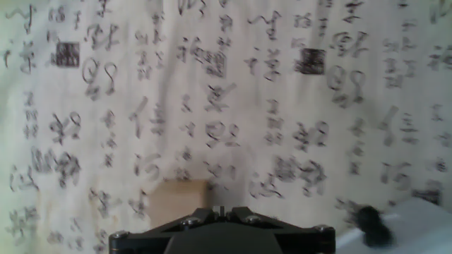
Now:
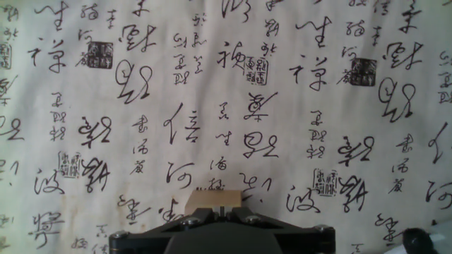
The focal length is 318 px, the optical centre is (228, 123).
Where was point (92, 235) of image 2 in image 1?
[67, 229]
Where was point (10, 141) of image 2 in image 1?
out of view
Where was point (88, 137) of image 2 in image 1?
[59, 133]
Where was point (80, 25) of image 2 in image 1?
[48, 28]
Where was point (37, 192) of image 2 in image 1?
[13, 189]
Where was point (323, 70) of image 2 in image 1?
[276, 61]
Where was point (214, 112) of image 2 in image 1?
[177, 105]
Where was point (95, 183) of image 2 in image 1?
[68, 178]
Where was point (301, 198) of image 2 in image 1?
[263, 184]
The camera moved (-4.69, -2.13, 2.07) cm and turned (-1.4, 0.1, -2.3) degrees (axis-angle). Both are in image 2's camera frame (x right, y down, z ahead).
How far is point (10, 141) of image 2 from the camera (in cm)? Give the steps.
Match in image 1: out of view, so can't triangulate
Estimated depth ~ 38.4 cm
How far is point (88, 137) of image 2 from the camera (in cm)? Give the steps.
Match in image 1: (59, 133)
Lens distortion: small
With the camera's turn undone = (59, 133) rotated by (1.4, -0.1, 2.3) degrees = (58, 118)
Parallax in x = 58 - 88 = -30 px
Pixels from centre = 58 - 228 = -170 px
Depth = (focal length * move right - pixels from centre * move ahead) / parallax = (318 * (-4.69) - (-170) * 2.07) / (-30) = (-1491.42 - (-351.9)) / (-30) = -1139.52 / (-30) = 38.0 cm
